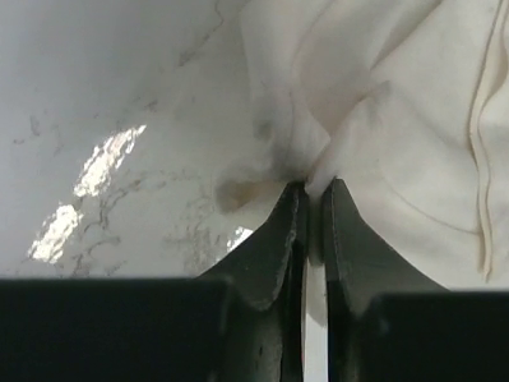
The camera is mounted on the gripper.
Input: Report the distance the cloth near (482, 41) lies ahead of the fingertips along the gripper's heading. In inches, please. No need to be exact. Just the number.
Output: 4
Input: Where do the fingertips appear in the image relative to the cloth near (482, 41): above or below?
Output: below
